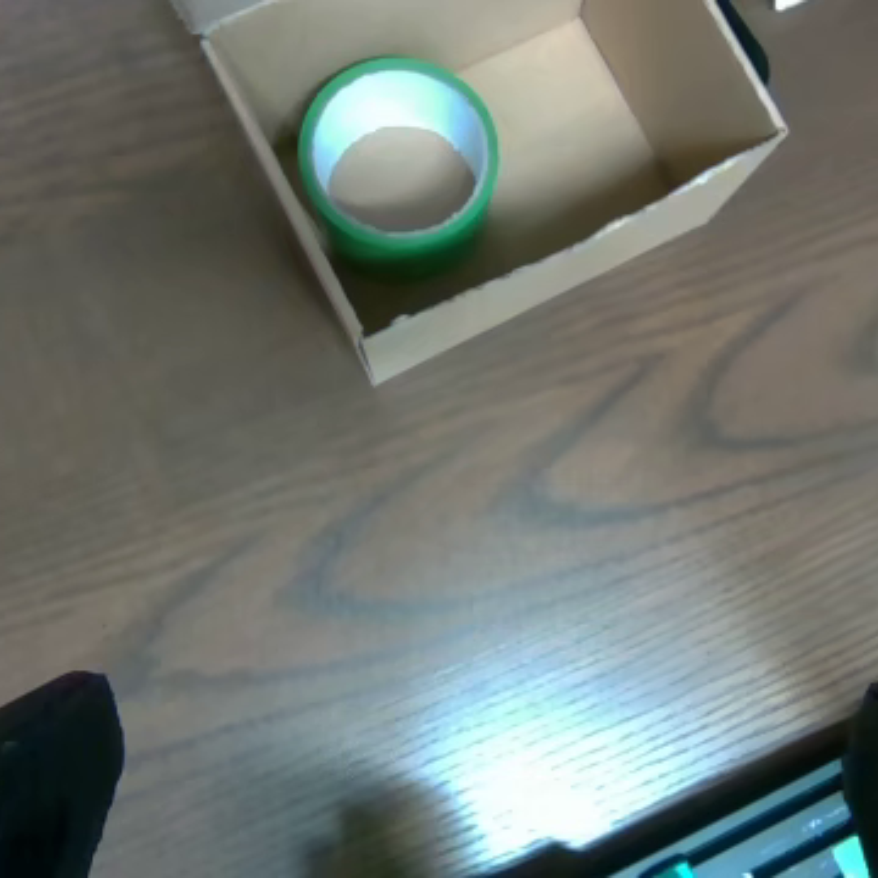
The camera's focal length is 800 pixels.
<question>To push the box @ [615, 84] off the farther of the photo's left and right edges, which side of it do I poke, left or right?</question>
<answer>right</answer>
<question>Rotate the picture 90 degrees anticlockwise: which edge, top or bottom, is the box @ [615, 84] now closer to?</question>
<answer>top</answer>
